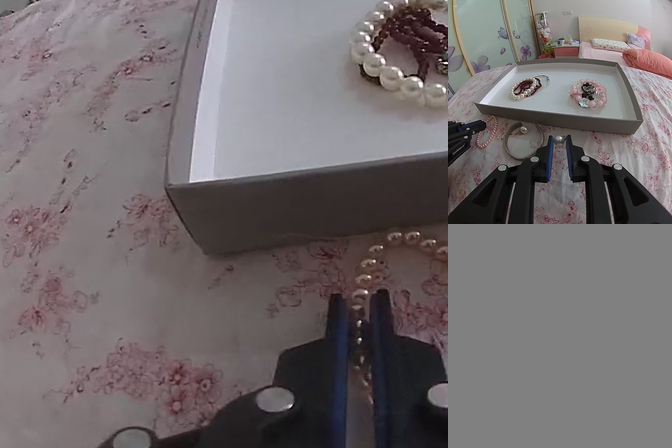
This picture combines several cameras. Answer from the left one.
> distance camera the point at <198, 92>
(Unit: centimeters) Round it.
Estimated at 17cm.
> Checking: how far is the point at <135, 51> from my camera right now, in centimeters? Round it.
I'd say 25cm.
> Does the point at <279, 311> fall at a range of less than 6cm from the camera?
no
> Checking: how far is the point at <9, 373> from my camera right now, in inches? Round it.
Maybe 6in.
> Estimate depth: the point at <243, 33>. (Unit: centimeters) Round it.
Maybe 22cm.
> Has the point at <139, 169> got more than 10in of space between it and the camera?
no
